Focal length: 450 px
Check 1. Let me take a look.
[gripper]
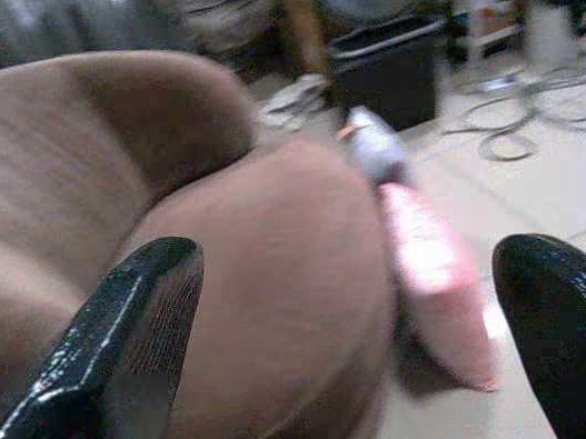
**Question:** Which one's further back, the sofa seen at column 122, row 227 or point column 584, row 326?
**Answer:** The sofa seen at column 122, row 227.

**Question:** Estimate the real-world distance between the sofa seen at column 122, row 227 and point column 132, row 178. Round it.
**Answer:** 0.11 m.

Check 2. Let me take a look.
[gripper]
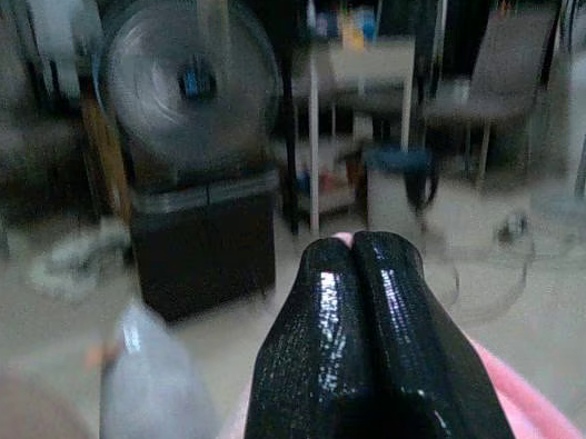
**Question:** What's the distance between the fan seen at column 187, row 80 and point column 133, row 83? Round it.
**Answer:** 0.12 m.

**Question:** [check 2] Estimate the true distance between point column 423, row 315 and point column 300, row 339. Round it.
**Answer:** 0.02 m.

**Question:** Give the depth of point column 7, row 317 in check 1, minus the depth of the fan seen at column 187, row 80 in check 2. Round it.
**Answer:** -0.54 m.

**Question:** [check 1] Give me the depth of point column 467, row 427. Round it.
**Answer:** 0.82 m.

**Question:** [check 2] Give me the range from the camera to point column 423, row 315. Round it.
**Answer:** 0.07 m.

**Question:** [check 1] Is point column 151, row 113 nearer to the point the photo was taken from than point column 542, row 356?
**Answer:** No.

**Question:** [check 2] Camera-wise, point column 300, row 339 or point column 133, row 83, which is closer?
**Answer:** Point column 300, row 339.

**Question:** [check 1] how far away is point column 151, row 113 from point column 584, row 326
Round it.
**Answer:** 1.00 m.

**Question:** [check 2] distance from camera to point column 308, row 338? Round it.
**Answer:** 0.06 m.

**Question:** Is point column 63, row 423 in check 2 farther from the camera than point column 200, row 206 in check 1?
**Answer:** No.

